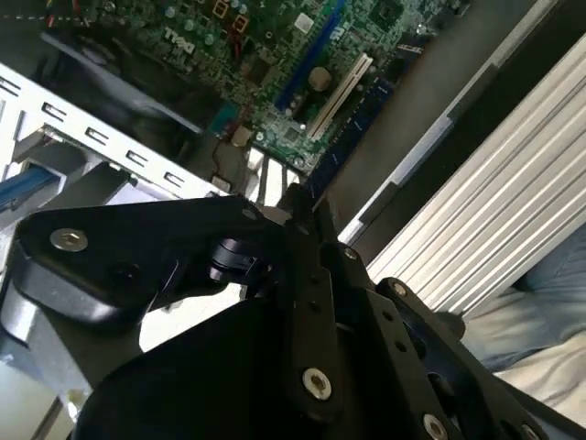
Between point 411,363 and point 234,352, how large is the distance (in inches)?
1.46

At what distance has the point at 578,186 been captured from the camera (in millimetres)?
407

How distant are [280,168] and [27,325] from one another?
290 mm

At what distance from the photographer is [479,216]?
1.362 ft

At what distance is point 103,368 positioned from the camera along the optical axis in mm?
62

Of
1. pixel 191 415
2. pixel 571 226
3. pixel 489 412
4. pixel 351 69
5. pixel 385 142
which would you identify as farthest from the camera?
pixel 571 226

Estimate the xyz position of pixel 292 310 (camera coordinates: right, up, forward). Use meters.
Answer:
(0.000, -0.019, 0.077)

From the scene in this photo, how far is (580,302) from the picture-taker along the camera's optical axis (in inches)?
34.45

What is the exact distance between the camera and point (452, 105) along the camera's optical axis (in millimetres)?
192

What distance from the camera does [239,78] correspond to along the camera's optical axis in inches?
12.67

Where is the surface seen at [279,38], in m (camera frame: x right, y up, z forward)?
(-0.011, 0.154, 0.307)

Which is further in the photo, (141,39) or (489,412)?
(141,39)

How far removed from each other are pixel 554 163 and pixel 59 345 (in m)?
0.467

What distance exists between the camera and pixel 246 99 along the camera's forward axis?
331mm

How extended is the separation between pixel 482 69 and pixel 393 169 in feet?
0.220

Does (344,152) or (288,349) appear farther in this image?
(344,152)

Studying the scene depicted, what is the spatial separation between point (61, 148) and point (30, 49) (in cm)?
17.0

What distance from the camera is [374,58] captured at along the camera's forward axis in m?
0.316

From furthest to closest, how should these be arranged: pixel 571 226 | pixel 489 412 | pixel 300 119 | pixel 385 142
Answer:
pixel 571 226 → pixel 300 119 → pixel 385 142 → pixel 489 412

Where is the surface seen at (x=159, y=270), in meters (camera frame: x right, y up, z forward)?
(-0.028, -0.011, 0.076)

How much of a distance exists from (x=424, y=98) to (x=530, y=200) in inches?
9.07

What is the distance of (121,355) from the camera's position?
0.217 feet
